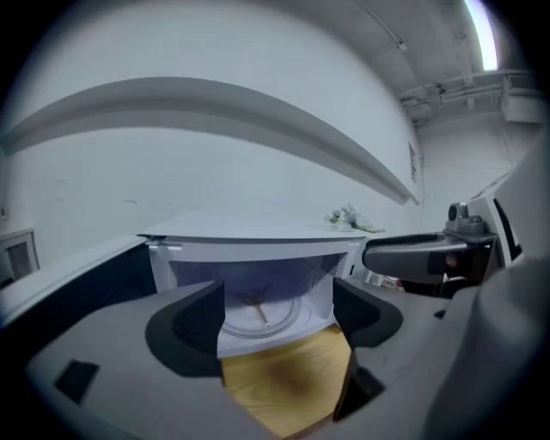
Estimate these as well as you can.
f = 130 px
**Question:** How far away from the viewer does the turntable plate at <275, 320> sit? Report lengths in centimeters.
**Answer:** 24.3

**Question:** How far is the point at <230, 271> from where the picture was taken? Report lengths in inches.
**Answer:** 15.5

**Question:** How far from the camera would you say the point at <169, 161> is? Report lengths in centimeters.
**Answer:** 43.7

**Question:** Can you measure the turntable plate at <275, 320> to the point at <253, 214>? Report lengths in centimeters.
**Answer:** 46.0

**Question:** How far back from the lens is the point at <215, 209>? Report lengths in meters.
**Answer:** 0.544

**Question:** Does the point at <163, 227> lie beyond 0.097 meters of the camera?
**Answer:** Yes.

